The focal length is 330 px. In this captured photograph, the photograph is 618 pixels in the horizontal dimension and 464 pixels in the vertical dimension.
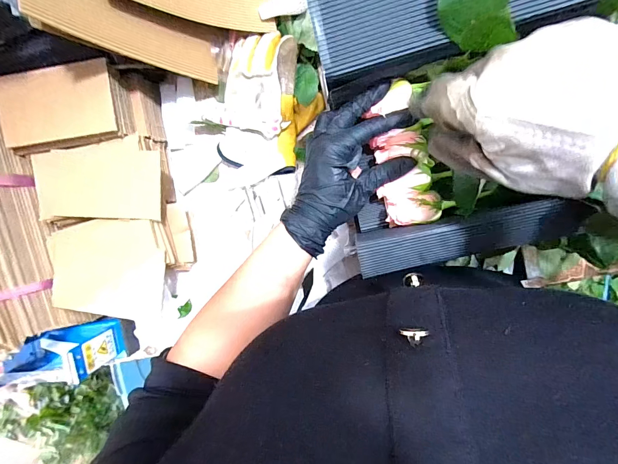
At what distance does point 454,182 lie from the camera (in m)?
0.308

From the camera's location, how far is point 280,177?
1.528ft

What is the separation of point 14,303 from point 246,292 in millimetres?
277

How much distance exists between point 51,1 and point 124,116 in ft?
0.414

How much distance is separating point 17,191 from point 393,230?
1.484 ft

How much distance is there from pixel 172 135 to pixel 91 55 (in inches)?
5.36

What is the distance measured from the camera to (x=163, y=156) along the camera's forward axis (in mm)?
463

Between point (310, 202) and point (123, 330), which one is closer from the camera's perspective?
point (310, 202)

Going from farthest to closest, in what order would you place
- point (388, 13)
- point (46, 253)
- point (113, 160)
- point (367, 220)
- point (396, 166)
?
point (113, 160), point (46, 253), point (367, 220), point (396, 166), point (388, 13)

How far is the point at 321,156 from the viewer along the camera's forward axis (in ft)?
1.001

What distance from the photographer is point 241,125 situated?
1.501ft

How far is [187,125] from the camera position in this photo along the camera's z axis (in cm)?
48.0

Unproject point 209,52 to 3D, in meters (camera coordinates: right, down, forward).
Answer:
(-0.130, -0.234, 0.432)

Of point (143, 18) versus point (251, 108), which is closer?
point (143, 18)

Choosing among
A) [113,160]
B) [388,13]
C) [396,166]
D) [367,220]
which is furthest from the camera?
[113,160]

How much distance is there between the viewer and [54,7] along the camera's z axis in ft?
0.955

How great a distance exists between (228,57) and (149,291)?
13.91 inches

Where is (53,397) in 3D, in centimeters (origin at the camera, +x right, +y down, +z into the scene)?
(-121.1, 78.4, 156.9)

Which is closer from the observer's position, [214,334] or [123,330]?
[214,334]

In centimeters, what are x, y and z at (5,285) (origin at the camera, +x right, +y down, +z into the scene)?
(-32.9, 5.8, 35.8)

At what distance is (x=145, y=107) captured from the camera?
435 mm

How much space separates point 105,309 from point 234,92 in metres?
0.347

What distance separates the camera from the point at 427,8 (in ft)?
0.824
